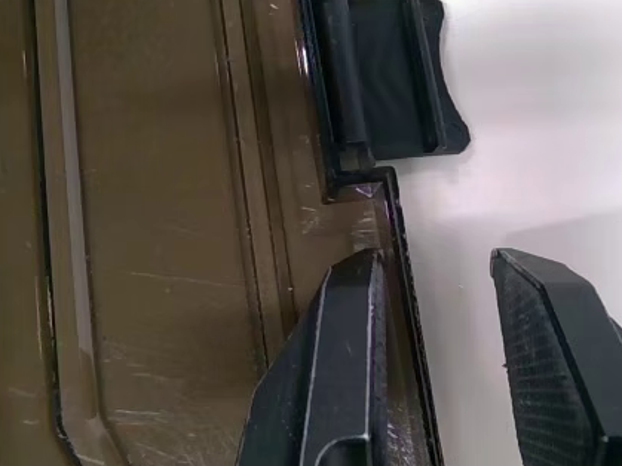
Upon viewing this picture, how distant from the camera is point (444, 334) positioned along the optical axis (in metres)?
0.112

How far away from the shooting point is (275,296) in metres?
0.101

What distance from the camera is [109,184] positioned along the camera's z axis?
4.04 inches

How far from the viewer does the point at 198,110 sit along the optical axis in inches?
4.20

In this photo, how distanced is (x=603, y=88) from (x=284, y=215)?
75 millimetres

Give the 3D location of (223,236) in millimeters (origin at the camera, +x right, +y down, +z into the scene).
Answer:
(-15, 1, 102)

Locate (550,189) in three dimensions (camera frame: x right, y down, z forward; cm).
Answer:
(4.9, -0.9, 11.6)

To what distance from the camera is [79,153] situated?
0.339 ft

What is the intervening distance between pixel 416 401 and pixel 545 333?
32mm

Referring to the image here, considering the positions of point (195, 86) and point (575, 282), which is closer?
point (575, 282)

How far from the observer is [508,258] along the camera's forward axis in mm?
91

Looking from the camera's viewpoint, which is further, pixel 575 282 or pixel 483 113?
pixel 483 113

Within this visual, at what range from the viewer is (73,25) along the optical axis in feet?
0.359

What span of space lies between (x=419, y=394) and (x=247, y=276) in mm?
35

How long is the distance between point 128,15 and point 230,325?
6.1 cm

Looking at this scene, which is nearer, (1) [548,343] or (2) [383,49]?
(1) [548,343]

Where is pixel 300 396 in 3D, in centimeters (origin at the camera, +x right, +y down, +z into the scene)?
(-0.1, 1.8, 6.6)

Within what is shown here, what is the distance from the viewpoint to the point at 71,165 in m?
0.103

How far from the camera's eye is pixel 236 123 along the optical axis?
106 millimetres

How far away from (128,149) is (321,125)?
34mm

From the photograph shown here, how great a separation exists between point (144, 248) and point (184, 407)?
0.027 meters
